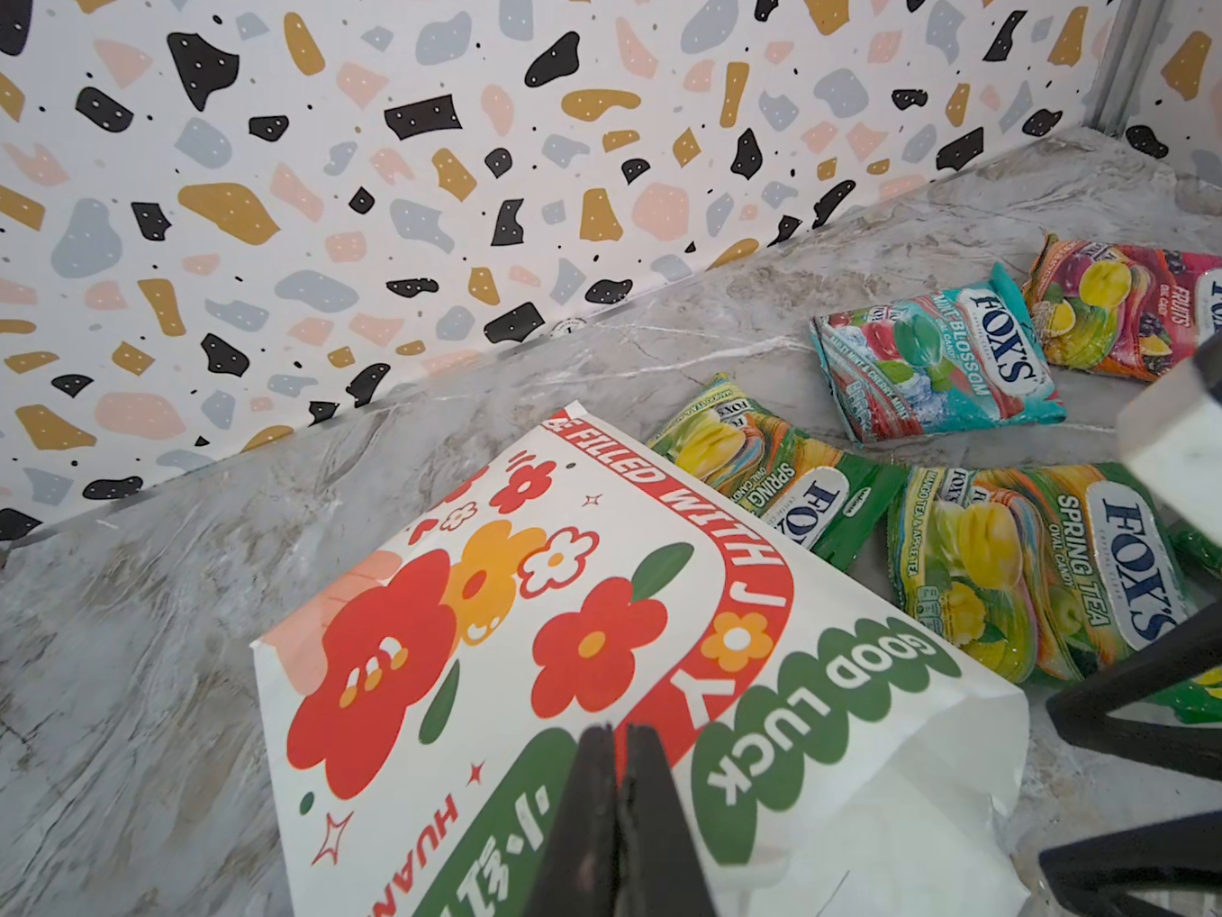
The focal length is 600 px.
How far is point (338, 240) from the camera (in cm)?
49.9
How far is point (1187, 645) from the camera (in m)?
0.176
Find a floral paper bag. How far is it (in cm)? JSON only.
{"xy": [582, 598], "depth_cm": 15.1}
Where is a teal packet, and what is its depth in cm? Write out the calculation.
Location: (936, 361)
Opposite edges: (836, 400), (1037, 339)
Span in pixels = √((1037 - 836)² + (400 - 339)²) = 210 px
Real span ≈ 14.6 cm
Distance = focal length · real span / span in pixels = 600 · 14.6 / 210 = 41.7 cm
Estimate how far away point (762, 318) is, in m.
0.542
